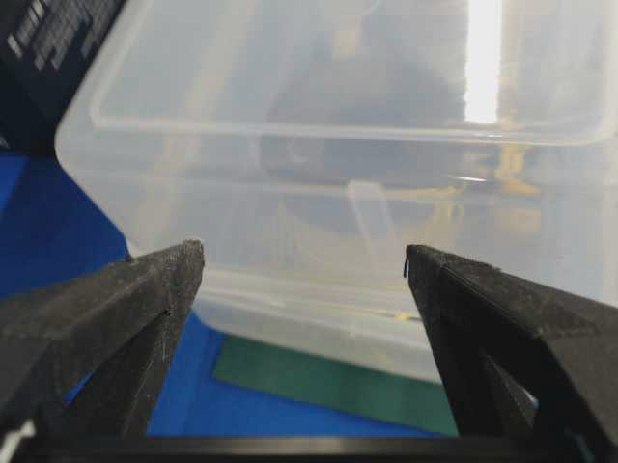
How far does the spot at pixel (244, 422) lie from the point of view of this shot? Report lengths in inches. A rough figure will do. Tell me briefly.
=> I'd say 11 inches.
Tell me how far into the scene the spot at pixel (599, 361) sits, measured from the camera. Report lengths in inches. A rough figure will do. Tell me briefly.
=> Its depth is about 3 inches.
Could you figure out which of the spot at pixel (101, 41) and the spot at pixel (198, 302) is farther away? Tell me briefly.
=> The spot at pixel (101, 41) is deeper.
